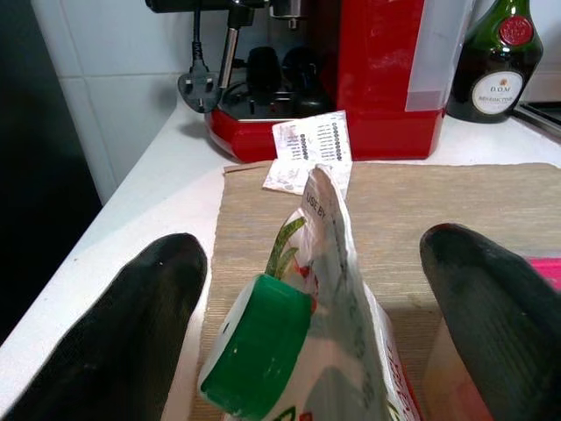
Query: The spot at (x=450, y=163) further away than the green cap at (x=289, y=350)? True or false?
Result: True.
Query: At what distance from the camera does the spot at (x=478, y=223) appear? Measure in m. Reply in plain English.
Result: The estimated depth of the spot at (x=478, y=223) from the camera is 0.268 m.
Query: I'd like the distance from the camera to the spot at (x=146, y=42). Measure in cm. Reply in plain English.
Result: In camera coordinates, the spot at (x=146, y=42) has a depth of 49.9 cm.
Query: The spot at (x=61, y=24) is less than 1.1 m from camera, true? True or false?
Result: True.
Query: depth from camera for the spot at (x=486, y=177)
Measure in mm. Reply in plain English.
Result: The estimated depth of the spot at (x=486, y=177) from the camera is 334 mm.
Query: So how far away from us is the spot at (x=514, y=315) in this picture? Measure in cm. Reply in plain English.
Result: The camera is separated from the spot at (x=514, y=315) by 6.3 cm.
